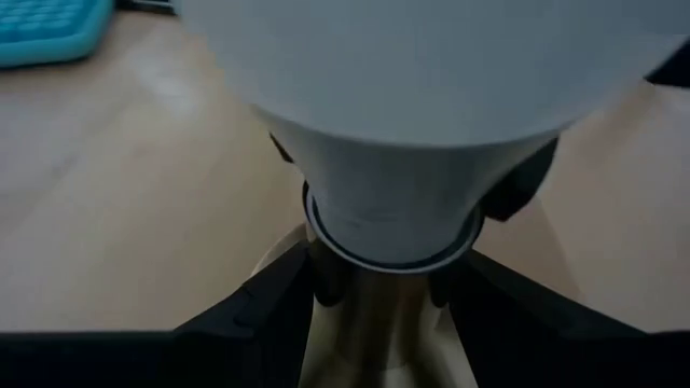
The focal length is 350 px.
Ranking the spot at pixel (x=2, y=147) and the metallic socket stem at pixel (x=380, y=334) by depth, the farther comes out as the spot at pixel (x=2, y=147).
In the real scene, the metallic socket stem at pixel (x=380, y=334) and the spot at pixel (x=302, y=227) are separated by 8 cm, point to point.
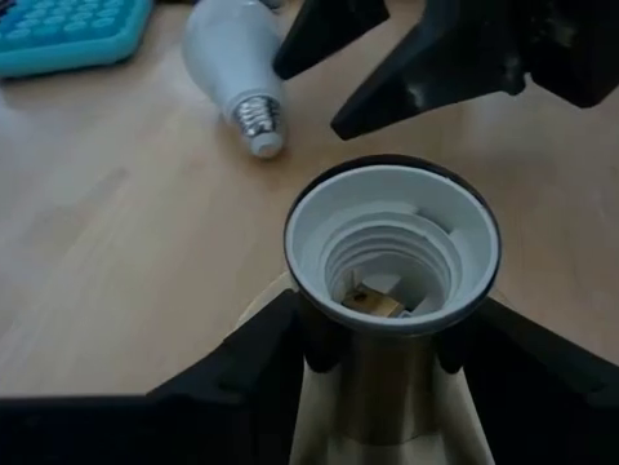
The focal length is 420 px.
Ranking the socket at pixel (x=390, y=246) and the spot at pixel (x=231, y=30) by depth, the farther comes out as the spot at pixel (x=231, y=30).
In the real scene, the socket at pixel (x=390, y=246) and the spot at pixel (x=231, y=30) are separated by 18 cm, point to point.
